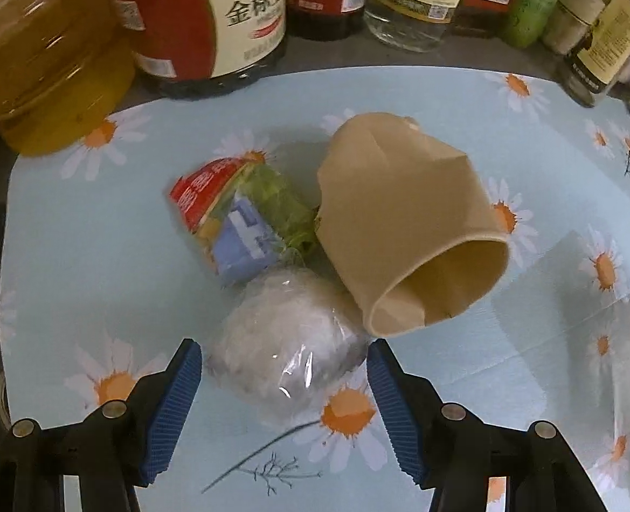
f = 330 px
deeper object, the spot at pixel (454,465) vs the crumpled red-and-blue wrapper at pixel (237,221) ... The crumpled red-and-blue wrapper at pixel (237,221).
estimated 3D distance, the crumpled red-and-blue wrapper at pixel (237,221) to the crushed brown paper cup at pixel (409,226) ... 7.3 cm.
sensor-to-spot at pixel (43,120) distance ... 13.7 cm.
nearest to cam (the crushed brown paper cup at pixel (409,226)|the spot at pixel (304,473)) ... The crushed brown paper cup at pixel (409,226).
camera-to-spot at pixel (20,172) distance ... 15.0 cm.
